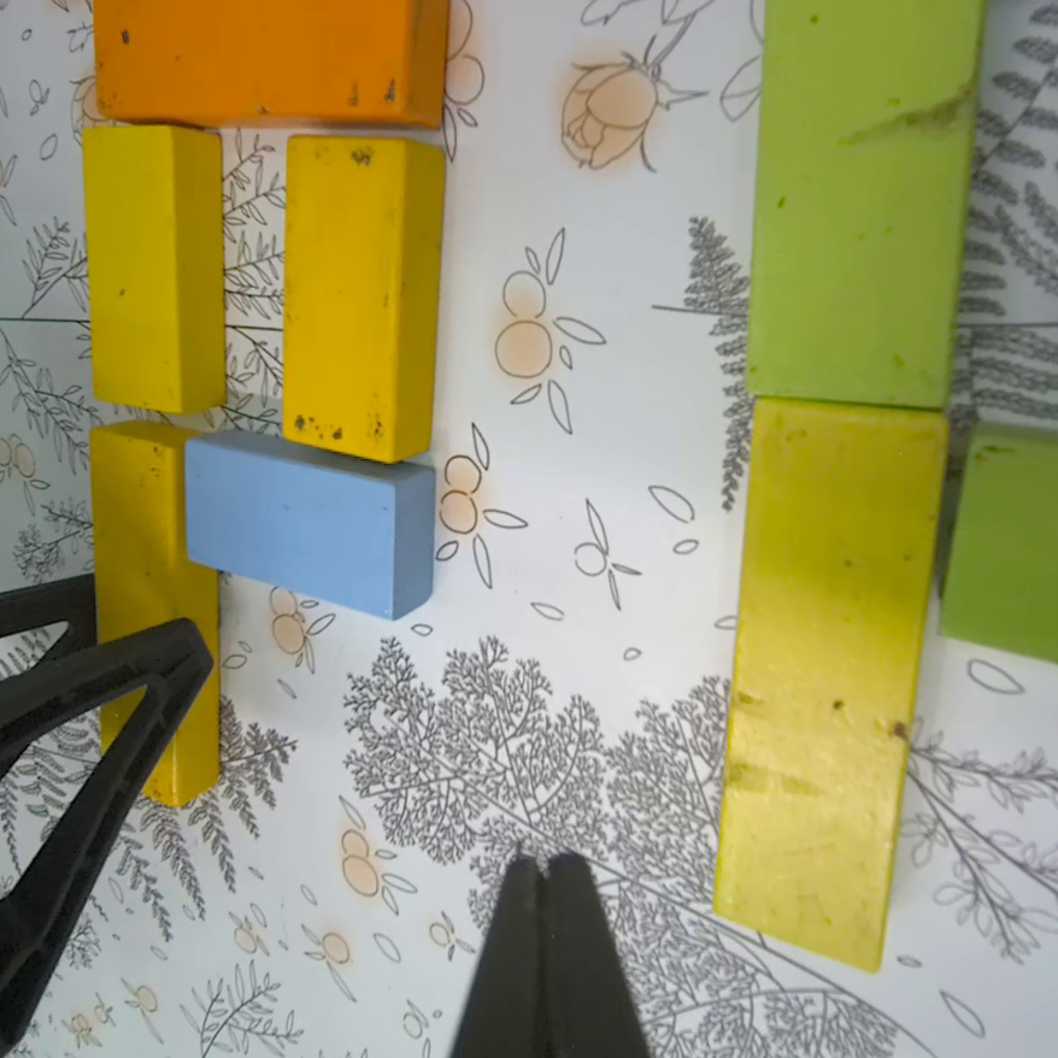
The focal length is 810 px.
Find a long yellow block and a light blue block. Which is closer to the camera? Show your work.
Long yellow block: pixel (840, 465), depth ~ 12.6 cm
Light blue block: pixel (310, 519), depth ~ 17.6 cm
Depths: 12.6 < 17.6
Closer to the camera: long yellow block
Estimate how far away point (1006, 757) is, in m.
0.14
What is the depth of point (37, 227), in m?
0.22
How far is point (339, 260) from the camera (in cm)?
16.3
